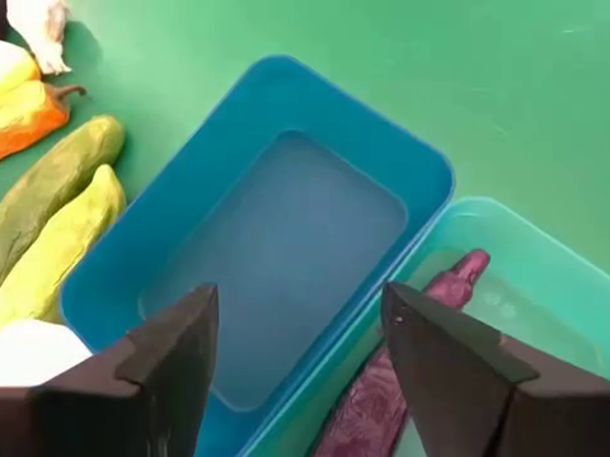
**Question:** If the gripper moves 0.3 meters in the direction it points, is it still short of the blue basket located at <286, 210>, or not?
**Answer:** Nope

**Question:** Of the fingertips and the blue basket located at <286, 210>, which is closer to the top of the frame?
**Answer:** The blue basket located at <286, 210>

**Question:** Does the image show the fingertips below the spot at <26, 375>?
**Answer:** Nope

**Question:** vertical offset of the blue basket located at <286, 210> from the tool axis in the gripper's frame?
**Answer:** 0.031 meters down

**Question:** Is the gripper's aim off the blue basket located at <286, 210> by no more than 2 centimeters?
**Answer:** Nope

